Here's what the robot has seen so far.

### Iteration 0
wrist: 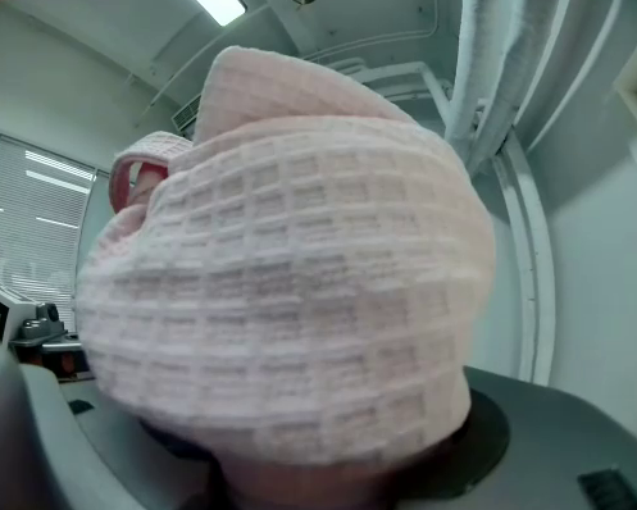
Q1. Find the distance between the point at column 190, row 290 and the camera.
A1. About 6.5 cm


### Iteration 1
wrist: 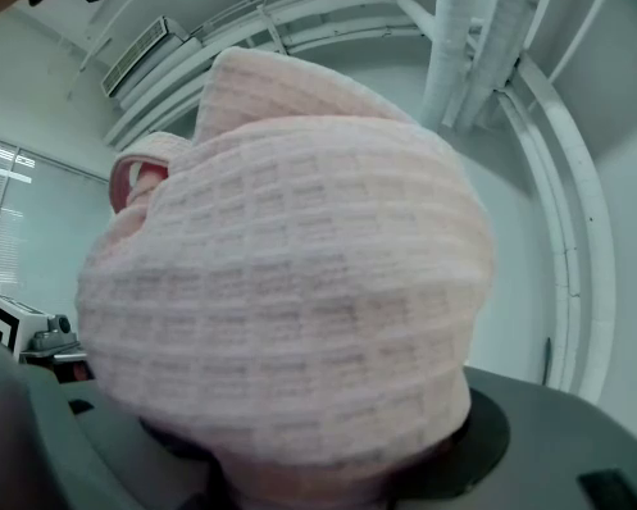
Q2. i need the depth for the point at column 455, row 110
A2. About 74.7 cm

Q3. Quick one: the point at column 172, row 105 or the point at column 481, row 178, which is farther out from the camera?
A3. The point at column 172, row 105

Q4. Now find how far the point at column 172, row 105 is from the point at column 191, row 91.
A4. About 23.0 cm

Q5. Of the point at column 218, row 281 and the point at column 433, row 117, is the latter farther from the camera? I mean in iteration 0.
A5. Yep

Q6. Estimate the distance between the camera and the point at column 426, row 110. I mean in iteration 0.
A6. About 129.3 cm

